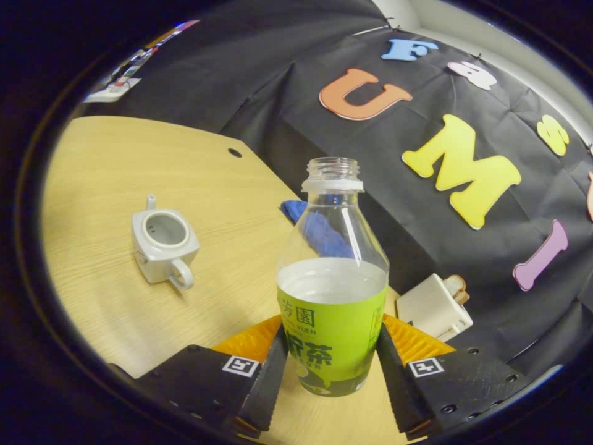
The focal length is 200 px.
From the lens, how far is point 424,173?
50.6 cm

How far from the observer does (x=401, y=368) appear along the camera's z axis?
0.06 meters

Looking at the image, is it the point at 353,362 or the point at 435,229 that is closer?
the point at 353,362

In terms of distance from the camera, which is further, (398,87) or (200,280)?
(398,87)

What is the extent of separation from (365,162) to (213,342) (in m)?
0.65

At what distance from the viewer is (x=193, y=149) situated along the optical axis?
52.4 centimetres

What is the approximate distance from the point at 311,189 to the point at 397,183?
1.796 feet

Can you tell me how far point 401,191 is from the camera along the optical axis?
0.54m

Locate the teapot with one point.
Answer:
(162,244)

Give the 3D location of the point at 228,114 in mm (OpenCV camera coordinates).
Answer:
(-385, -627, 848)

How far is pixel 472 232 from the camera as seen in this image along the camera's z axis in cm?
41.8

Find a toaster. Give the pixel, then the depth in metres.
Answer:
(433, 306), 0.329 metres

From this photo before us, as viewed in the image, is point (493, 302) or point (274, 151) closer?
point (493, 302)

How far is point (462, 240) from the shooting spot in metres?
0.43

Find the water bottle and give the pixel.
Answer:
[332, 290]

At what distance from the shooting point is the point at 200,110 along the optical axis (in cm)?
75.1

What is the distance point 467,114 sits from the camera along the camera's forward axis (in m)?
0.41

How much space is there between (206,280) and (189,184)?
0.860 feet

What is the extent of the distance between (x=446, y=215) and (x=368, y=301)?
0.56 meters

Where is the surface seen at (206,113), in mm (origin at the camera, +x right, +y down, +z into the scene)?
(-489, -612, 780)
